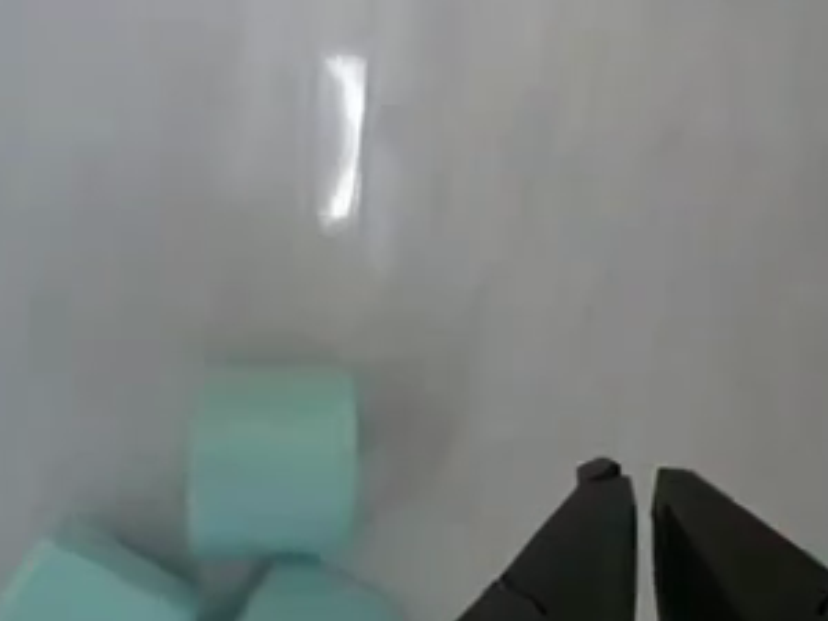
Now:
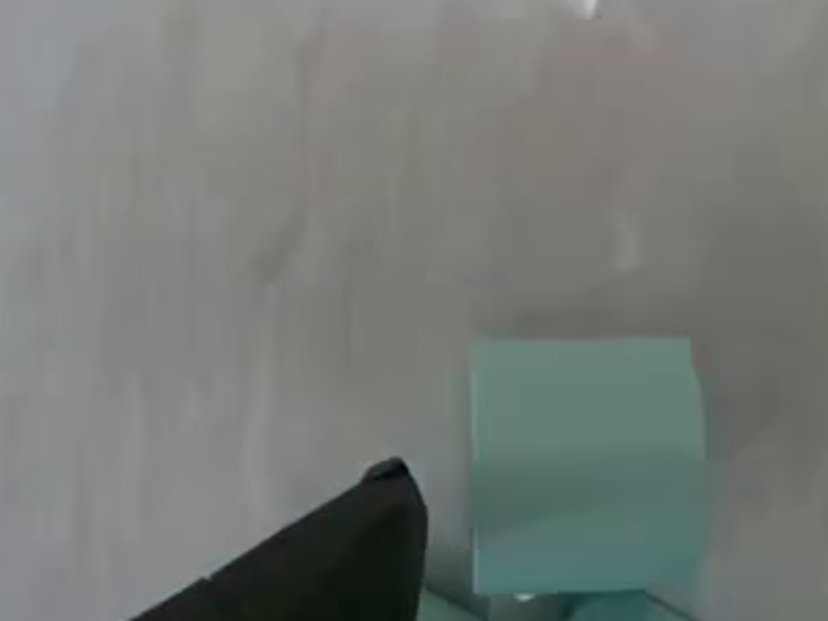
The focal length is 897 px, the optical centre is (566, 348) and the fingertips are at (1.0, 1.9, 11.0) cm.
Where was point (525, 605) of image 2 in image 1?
[230, 562]
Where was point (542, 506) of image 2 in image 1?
[244, 489]
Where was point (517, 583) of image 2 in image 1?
[223, 544]
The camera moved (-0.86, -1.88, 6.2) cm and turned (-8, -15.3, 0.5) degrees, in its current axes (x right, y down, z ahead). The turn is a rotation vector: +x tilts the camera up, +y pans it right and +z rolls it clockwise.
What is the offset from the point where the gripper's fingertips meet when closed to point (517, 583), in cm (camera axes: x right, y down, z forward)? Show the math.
Match in image 1: (223, 544)
Lens distortion: small
With the camera's turn undone = (223, 544) rotated by (8, 15.3, -0.5) degrees = (483, 409)
Shift in y = 409 - 583 = -174 px
Pixels from centre = 409 - 348 = 61 px
Depth = (focal length * move down - pixels from centre * move ahead) / shift = (897 * (-1.88) - 61 * 6.2) / (-174) = (-1686.36 - 378.2) / (-174) = -2064.56 / (-174) = 11.9 cm
Right of the camera = (x - centre x) * depth / focal length = (517 - 566) * 11.9 / 897 = -0.7 cm
Down from the camera = (y - centre y) * depth / focal length = (583 - 348) * 11.9 / 897 = 3.1 cm
From the fingertips = (right, down, depth) - fingertips = (-0.7, 3.1, 11.9) - (1.0, 1.9, 11.0) = (-1.7, 1.2, 0.9) cm
Between the fingers? maybe
